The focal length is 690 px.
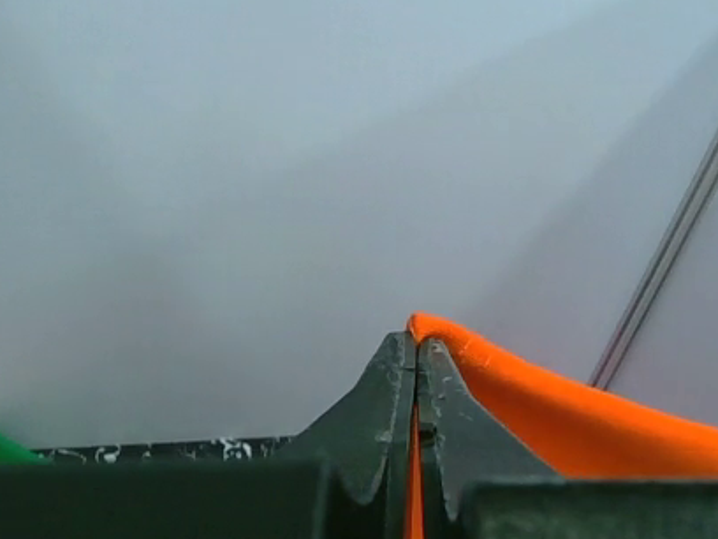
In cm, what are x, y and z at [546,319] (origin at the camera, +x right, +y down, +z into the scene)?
(30.7, 8.2, 109.9)

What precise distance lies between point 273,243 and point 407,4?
12.62 inches

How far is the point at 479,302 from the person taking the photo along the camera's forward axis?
102.5cm

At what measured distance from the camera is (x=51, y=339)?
0.824 metres

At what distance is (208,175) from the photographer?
2.537ft

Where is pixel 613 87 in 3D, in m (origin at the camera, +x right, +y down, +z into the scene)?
(0.343, -0.246, 0.891)

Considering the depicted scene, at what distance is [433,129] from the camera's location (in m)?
0.836

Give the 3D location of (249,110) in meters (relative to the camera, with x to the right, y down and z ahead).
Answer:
(-0.116, -0.171, 0.747)

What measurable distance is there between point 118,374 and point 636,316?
815 millimetres

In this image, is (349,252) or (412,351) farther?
(349,252)

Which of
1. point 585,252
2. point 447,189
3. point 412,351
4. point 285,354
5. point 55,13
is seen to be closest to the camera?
point 412,351

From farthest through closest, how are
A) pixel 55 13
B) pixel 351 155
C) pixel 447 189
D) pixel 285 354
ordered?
pixel 285 354 > pixel 447 189 > pixel 351 155 > pixel 55 13

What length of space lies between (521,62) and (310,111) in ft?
0.887

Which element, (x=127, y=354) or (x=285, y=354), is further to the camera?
(x=285, y=354)

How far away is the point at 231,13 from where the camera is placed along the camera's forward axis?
2.256 feet

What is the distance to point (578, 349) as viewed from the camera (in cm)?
116.7

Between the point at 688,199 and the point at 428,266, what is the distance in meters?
0.453

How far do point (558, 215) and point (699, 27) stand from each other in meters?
0.319

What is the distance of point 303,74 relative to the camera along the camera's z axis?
2.447 feet

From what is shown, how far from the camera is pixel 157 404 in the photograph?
0.929 m

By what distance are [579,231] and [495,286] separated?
0.154 m

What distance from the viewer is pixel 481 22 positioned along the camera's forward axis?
779 mm
